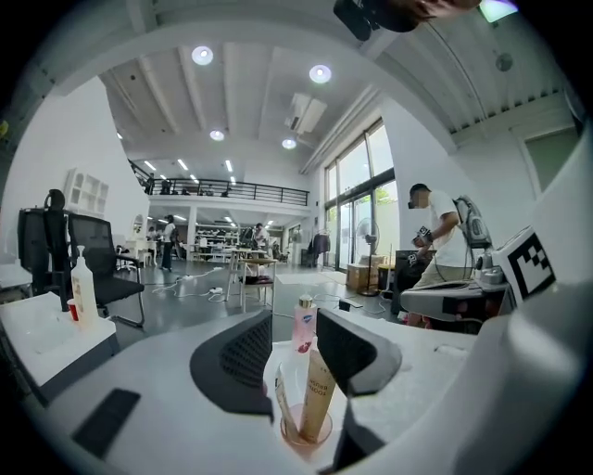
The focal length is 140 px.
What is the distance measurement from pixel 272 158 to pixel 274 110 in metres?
2.080

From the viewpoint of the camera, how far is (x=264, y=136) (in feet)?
16.943

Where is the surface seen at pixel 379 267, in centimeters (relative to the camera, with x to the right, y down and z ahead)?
(161.7, 55.3, 243.3)

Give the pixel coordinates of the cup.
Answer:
(306,435)

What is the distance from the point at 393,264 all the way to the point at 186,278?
13.852 ft

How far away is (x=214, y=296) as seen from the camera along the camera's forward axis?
1.874m

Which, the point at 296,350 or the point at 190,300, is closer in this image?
the point at 296,350

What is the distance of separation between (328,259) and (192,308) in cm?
460.4

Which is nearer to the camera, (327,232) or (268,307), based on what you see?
(268,307)

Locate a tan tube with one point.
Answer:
(317,394)

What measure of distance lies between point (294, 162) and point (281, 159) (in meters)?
0.623

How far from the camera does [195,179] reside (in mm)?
5166

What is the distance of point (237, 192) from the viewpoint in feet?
18.284

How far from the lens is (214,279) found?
9.029 feet

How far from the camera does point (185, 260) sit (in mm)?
4768

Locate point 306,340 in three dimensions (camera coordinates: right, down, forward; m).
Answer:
(0.033, 0.306, 0.366)

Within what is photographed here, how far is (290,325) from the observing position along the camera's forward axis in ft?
4.386

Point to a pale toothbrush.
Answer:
(284, 402)

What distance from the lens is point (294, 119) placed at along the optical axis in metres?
3.404

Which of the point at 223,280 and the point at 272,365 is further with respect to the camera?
the point at 223,280
